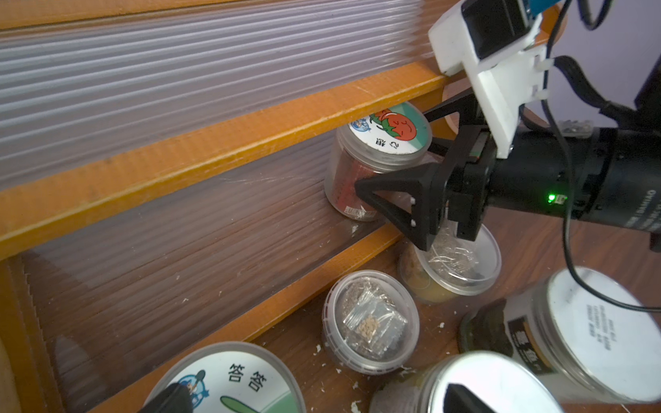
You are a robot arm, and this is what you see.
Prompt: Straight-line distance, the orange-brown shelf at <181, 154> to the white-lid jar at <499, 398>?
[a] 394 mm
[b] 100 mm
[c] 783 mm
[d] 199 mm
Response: d

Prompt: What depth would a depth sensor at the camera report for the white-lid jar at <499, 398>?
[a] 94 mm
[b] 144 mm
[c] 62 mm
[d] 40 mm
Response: b

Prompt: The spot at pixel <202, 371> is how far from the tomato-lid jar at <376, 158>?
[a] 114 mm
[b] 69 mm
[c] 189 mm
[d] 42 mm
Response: c

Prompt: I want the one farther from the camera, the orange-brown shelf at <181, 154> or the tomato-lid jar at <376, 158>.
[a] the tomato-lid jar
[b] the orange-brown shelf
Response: a

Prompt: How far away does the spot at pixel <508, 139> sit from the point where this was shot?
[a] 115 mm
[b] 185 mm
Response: b

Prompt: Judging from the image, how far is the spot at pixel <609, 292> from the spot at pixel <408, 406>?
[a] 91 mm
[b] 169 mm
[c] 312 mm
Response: b

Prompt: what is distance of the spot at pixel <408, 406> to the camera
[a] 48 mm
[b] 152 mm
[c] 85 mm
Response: b

